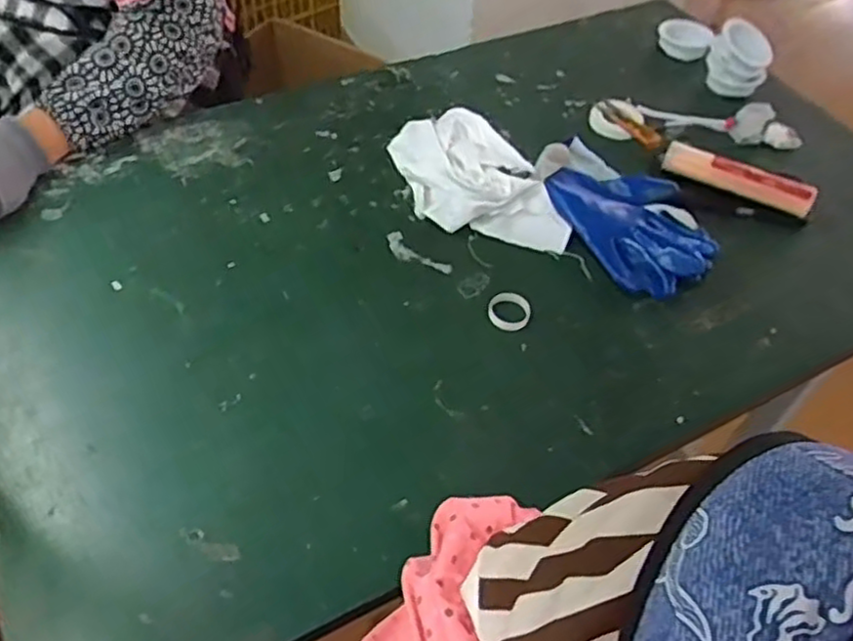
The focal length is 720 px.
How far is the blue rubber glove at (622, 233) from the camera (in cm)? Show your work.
Endpoints: (562, 169), (667, 297)
True span: about 16.8 cm
Span in the image = sqrt((667 - 562)^2 + (297 - 169)^2) = 166 px
Depth = focal length * true span / span in the image = 720 * 16.8 / 166 = 72.9 cm
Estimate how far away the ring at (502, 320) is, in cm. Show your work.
Endpoints: (486, 312), (532, 312)
True span: about 4.2 cm
Span in the image = 532 - 486 = 46 px
Depth = focal length * true span / span in the image = 720 * 4.2 / 46 = 65.7 cm
